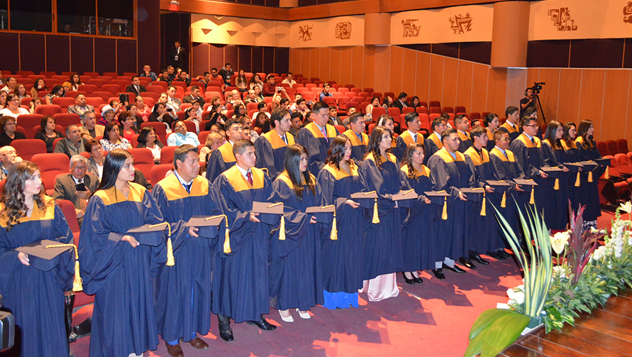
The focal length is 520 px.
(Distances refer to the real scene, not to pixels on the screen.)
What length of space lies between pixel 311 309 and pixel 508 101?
10.9 m

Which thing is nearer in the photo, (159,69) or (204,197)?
(204,197)

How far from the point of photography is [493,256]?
6656 mm

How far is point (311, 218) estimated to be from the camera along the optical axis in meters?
4.49

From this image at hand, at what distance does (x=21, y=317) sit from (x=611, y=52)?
1293cm

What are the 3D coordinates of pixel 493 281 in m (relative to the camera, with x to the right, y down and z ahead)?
(1.97, 1.14, 5.79)

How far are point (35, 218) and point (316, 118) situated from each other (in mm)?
3614

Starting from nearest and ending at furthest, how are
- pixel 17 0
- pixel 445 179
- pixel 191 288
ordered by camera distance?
pixel 191 288 → pixel 445 179 → pixel 17 0

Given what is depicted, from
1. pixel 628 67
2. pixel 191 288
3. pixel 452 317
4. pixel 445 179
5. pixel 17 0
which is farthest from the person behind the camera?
pixel 17 0

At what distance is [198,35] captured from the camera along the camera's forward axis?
1867 centimetres

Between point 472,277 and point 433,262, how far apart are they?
560mm

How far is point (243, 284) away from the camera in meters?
4.27

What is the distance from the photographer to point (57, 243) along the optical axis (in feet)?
11.1

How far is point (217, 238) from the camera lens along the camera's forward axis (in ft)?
13.7

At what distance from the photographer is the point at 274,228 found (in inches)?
175

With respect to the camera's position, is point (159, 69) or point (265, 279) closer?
point (265, 279)

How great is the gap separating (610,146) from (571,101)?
2.44 meters

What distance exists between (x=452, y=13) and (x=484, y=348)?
1401 centimetres

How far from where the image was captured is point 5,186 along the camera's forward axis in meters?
3.34

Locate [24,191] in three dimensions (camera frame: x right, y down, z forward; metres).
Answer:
(-1.85, 0.09, 3.33)

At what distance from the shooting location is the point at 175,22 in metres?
18.5

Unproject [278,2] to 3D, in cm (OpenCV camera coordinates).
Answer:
(-145, -680, 2024)

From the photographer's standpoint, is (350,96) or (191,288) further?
(350,96)
